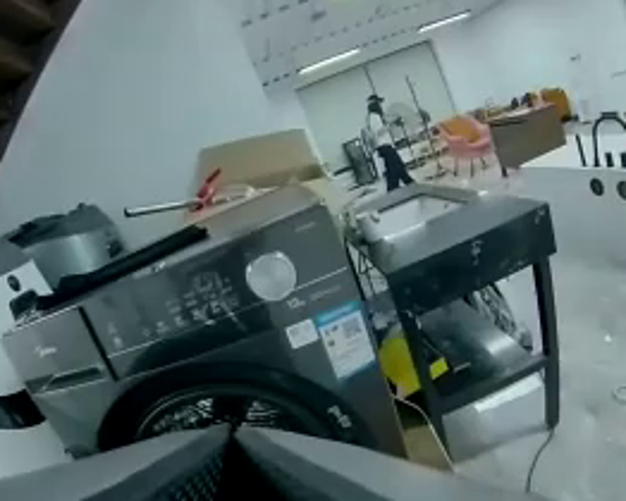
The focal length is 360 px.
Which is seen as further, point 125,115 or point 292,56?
point 292,56

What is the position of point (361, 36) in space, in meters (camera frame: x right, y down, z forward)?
(1.001, -3.769, 6.041)

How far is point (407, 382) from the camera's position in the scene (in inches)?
50.90

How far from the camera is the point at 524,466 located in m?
1.209

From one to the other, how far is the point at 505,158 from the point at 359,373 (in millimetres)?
4993

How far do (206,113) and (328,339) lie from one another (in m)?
1.808

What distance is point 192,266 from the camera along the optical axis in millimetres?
478

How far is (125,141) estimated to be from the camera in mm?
1816

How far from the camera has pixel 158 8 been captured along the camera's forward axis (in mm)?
1733

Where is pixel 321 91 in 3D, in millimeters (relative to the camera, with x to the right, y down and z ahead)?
(246, -3076, 6817)

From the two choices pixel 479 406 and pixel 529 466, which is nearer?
pixel 529 466

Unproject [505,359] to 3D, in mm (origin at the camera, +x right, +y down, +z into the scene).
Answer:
(701, 381, 1261)

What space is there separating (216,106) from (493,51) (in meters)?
6.214

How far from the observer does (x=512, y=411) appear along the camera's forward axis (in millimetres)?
1500

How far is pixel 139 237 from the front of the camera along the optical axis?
1.888m

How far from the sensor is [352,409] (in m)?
0.567

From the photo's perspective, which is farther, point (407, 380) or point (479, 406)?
point (479, 406)

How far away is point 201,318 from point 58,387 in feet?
1.023

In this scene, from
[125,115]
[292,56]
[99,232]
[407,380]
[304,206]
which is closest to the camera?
[304,206]

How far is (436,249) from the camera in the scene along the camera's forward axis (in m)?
1.032

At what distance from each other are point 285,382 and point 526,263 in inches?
33.44

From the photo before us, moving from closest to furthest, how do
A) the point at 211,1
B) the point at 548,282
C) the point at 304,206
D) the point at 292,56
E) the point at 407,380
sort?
1. the point at 304,206
2. the point at 548,282
3. the point at 407,380
4. the point at 211,1
5. the point at 292,56

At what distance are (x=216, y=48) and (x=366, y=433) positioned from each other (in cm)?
216.0
